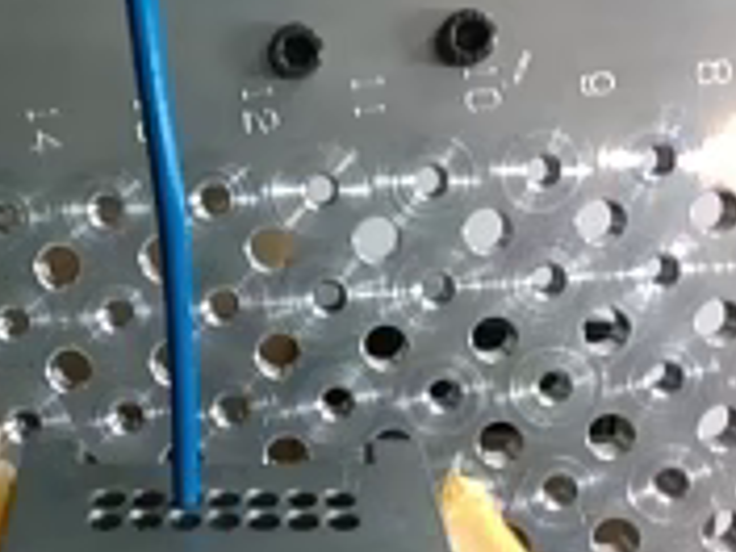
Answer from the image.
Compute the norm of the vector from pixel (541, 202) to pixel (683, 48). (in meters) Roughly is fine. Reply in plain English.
Measured point to point, pixel (541, 202) and pixel (683, 48) are 0.04 m apart.
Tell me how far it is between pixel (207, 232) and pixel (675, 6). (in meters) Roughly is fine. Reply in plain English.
The distance from pixel (207, 232) to pixel (675, 6) is 0.09 m.
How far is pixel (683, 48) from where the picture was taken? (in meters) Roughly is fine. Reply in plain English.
Pixel (683, 48) appears at a camera distance of 0.23 m.
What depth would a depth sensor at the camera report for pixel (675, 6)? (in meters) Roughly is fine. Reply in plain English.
The depth of pixel (675, 6) is 0.23 m.
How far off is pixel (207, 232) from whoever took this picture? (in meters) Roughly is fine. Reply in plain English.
The distance from the camera to pixel (207, 232) is 0.23 m.
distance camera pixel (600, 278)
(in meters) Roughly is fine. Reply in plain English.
The photo places pixel (600, 278) at a depth of 0.24 m.
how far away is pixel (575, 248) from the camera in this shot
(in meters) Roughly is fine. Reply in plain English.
Pixel (575, 248) lies at roughly 0.24 m from the camera.
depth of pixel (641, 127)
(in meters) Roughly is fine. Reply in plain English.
The depth of pixel (641, 127) is 0.24 m.
